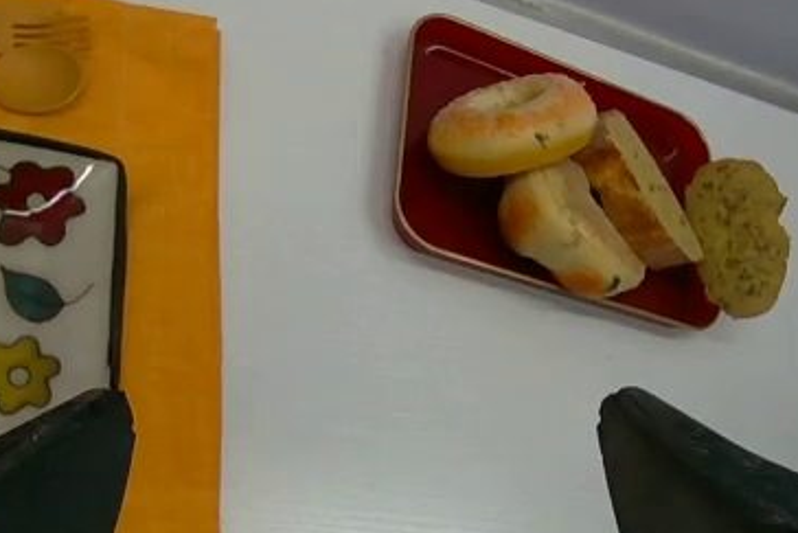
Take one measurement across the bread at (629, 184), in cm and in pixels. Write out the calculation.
Physical size ≈ 9.6 cm
Edge pixels: (596, 127), (676, 265)
Size in pixels = √((676 - 596)² + (265 - 127)²) = 160 px
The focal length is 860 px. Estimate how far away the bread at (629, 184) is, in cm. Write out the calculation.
Distance from the camera = focal length × physical size / size in pixels = 860 × 9.6 / 160 = 51.6 cm
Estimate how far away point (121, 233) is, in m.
0.398
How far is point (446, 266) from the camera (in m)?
0.495
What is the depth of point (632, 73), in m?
0.631
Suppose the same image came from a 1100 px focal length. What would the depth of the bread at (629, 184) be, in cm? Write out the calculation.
Distance from the camera = focal length × physical size / size in pixels = 1100 × 9.6 / 160 = 66.0 cm
